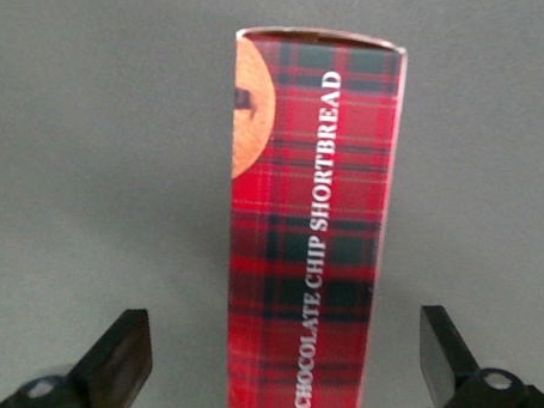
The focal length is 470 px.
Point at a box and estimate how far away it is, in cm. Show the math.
Pixel: (318, 93)
Edge pixels: (231, 233), (382, 240)
Size in the image = sqrt((382 - 231)**2 + (240 - 233)**2) = 151 px
Physical size ~ 4.1 cm
Distance = focal length * physical size / size in the image = 470 * 4.1 / 151 = 12.8 cm
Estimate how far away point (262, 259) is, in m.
0.13
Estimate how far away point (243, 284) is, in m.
0.13
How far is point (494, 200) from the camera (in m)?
0.20
